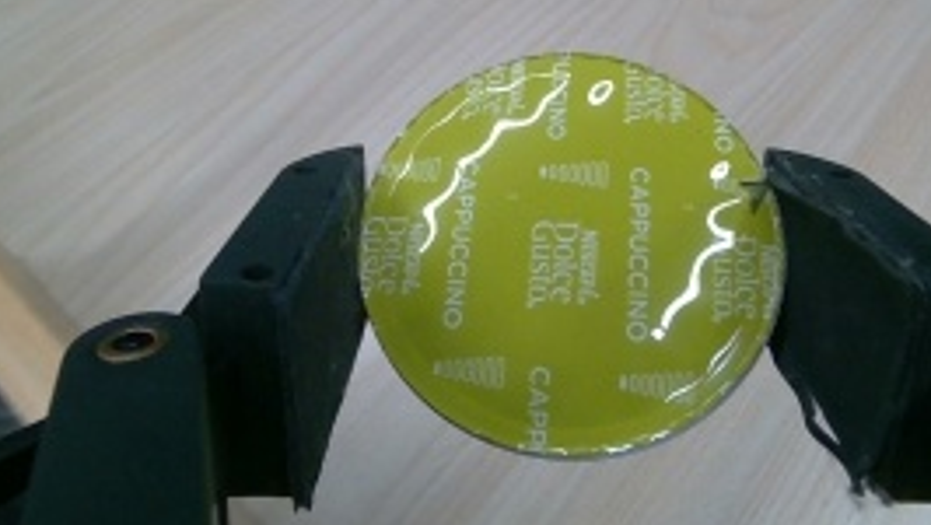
<question>Can you tell whether the shiny yellow foil lid located at x=572, y=264 is broader than 3 centimeters? Answer yes or no.</question>
<answer>yes</answer>
<question>How far into the scene is the shiny yellow foil lid located at x=572, y=264, counting from the camera (centimeters)? Just the number.</question>
<answer>8.3</answer>
